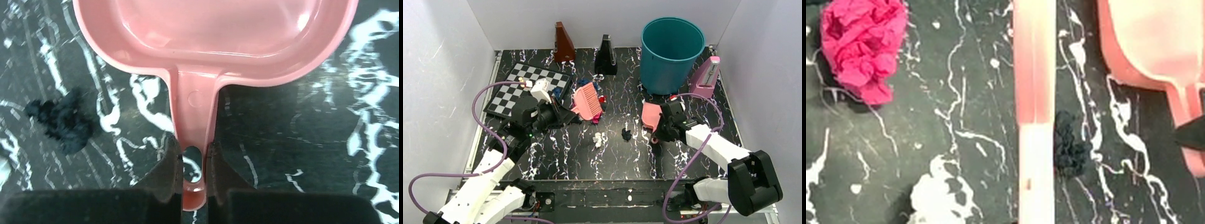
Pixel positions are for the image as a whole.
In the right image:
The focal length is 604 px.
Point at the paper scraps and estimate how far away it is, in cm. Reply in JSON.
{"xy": [865, 45], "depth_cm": 34.0}
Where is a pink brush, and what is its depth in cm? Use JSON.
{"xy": [1035, 28], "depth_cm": 13.6}
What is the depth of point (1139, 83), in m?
0.500
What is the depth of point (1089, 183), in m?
0.462
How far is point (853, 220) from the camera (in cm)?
35.3
